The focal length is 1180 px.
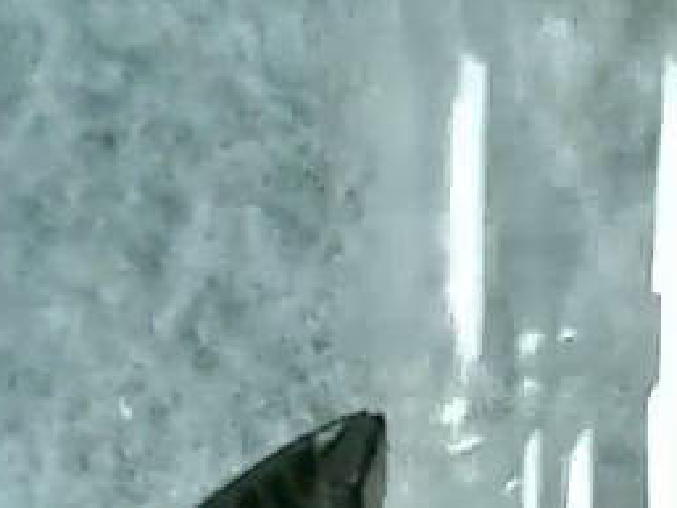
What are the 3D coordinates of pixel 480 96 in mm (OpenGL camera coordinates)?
(18, 20, -149)

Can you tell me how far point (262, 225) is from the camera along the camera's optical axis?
0.462 feet

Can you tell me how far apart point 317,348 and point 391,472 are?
0.069 ft

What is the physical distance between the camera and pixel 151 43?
13.1 cm

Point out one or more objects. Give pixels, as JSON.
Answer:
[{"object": "clear bottle", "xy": [565, 203]}]

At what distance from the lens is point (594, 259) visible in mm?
161

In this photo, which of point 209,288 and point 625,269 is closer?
point 209,288

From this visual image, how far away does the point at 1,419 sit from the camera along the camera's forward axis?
0.134 meters

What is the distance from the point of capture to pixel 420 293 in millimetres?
151

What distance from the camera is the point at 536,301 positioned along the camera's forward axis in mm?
159

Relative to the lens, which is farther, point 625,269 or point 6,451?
point 625,269

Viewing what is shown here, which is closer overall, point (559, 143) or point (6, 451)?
point (6, 451)

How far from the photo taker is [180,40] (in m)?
0.133

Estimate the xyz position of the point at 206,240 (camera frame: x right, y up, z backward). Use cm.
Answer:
(-1.5, 0.2, -13.9)

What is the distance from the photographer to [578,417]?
0.545ft

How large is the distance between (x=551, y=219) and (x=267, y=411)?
4.5cm
